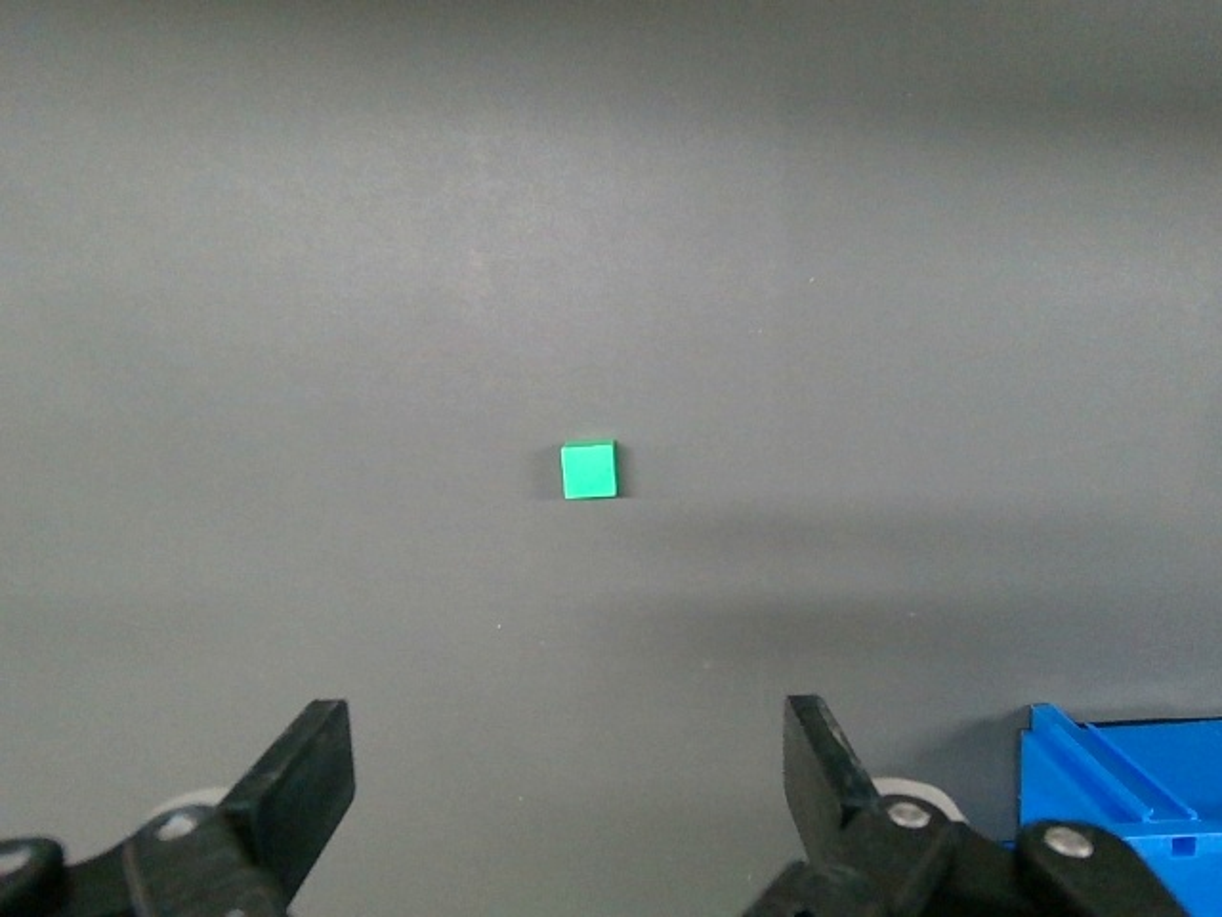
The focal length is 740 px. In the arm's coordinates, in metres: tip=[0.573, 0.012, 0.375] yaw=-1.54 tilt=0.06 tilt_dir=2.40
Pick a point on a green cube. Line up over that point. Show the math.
Green cube: at (587, 463)
Going straight down, the gripper lands at: (626, 482)
Offset right in the image ≈ -0.026 m
Offset up in the image ≈ 0.017 m
Image right, in the arm's axes = (cos(yaw), sin(yaw)) = (cos(-1.54), sin(-1.54)) = (0.031, -1.000)
Image up, in the arm's axes = (-sin(yaw), cos(yaw)) = (1.000, 0.031)
Move = offset right * image right + offset up * image up = -0.026 * (0.031, -1.000) + 0.017 * (1.000, 0.031) = (0.016, 0.027) m
New position = tip + move = (0.573, 0.012) + (0.016, 0.027) = (0.589, 0.039) m
Length of the move = sqrt(0.016^2 + 0.027^2) = 0.031 m
Lined up to begin with (within 0.02 m)? 0.031 >= 0.02, so no
